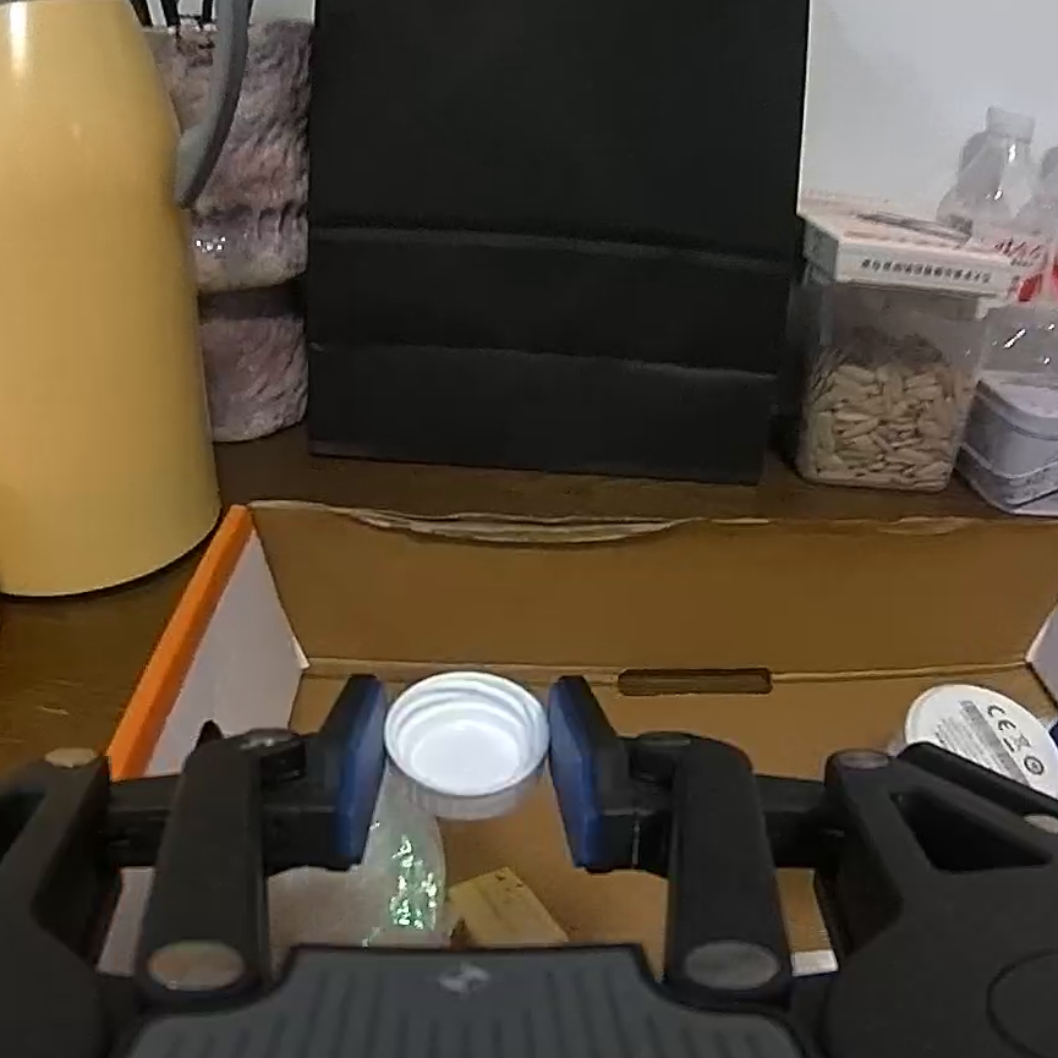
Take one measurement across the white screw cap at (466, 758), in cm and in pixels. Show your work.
True span ≈ 2.3 cm
Edges: (466, 672), (466, 821)
Apparent span = 821 − 672 = 149 px
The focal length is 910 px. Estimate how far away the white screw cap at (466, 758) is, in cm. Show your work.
Depth = focal length × true span ÷ apparent span = 910 × 2.3 ÷ 149 = 14.0 cm
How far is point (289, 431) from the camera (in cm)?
52.1
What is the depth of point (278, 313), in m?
0.493
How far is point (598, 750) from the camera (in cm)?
11.1
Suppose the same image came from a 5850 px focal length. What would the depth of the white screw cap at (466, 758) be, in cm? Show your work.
Depth = focal length × true span ÷ apparent span = 5850 × 2.3 ÷ 149 = 90.3 cm
